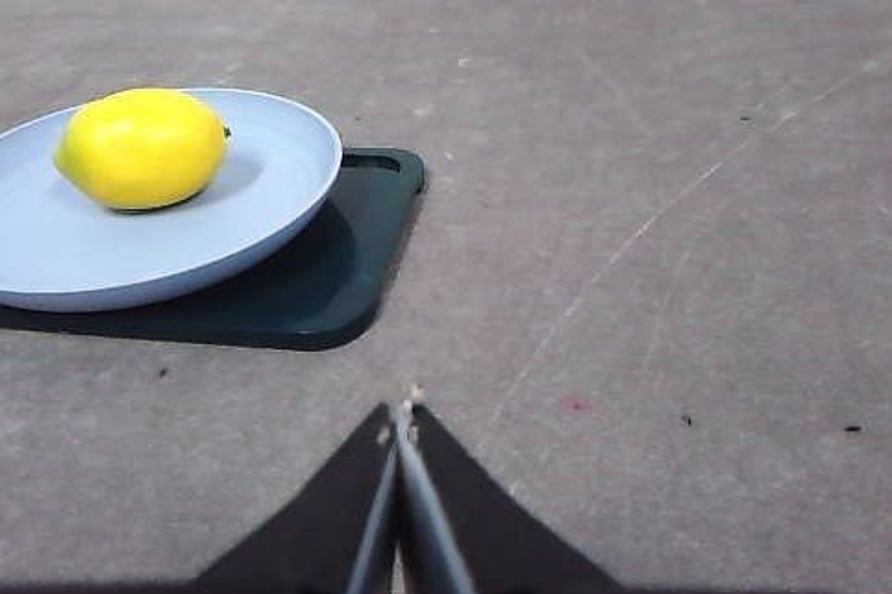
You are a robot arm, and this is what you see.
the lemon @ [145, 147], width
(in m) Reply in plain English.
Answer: Edge to edge, the lemon @ [145, 147] spans 0.077 m.
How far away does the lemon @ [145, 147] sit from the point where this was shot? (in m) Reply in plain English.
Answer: From where the picture was taken, the lemon @ [145, 147] is about 0.382 m away.
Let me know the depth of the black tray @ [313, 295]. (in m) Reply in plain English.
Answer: The black tray @ [313, 295] has a depth from the camera of 0.351 m.
